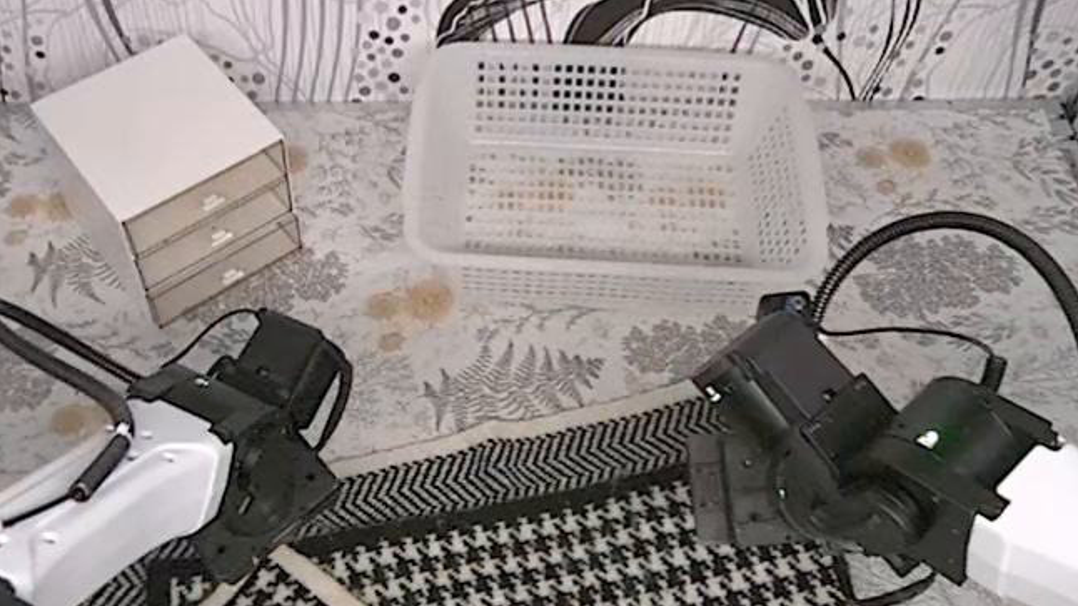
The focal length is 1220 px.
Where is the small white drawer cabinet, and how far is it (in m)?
(194, 189), 0.998 m
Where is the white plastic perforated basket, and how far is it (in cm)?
(544, 176), 116.8 cm
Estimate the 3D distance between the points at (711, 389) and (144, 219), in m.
0.514
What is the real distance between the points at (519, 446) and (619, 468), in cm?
8.2
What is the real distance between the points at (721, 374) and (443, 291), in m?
0.461
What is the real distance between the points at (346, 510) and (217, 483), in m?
0.334
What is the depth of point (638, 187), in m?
1.165
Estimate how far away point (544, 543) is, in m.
0.926
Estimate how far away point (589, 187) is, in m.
1.163
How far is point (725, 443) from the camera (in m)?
0.729
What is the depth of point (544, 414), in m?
1.013
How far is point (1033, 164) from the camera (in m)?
1.193
